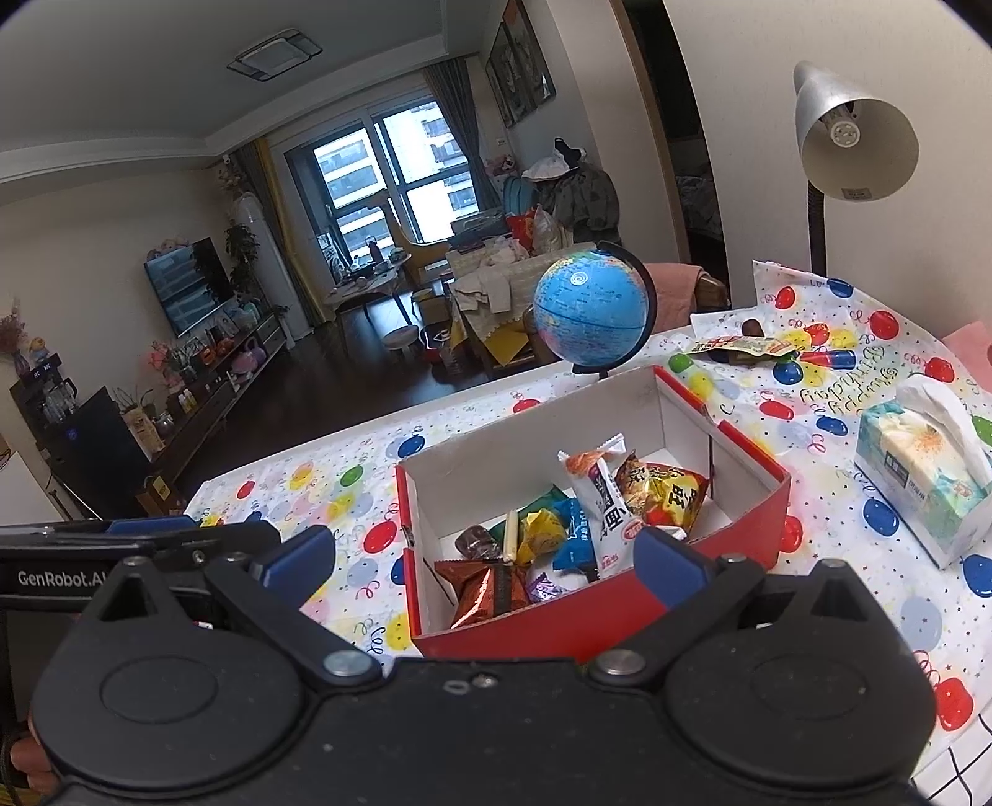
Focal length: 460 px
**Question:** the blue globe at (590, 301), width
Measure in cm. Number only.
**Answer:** 13.1

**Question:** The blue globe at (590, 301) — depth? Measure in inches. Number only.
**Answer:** 18.6

